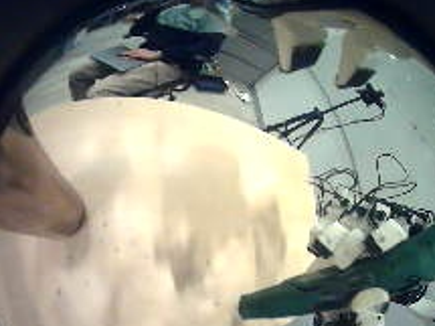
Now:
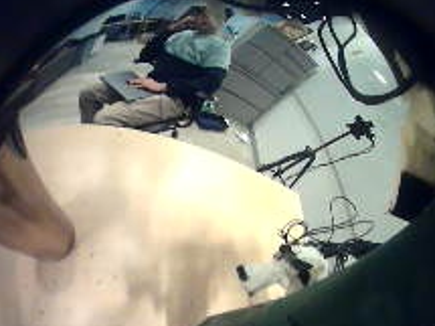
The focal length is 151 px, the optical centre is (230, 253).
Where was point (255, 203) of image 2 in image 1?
[265, 163]
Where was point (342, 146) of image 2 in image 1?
[352, 111]
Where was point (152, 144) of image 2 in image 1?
[154, 110]
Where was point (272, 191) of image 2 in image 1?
[280, 152]
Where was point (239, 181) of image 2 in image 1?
[248, 140]
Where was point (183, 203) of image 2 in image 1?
[193, 165]
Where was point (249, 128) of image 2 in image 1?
[251, 88]
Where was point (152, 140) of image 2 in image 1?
[153, 106]
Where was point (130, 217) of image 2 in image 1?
[141, 183]
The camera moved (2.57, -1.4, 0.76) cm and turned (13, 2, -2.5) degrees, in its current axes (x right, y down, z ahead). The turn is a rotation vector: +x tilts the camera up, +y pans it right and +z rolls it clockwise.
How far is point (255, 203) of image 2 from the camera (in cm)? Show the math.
Same point in image 1: (265, 163)
Lens distortion: too large to triangulate
Depth ≈ 54.4 cm
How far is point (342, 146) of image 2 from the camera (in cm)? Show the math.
Same point in image 1: (352, 111)
Lens distortion: too large to triangulate
Depth ≈ 87.1 cm
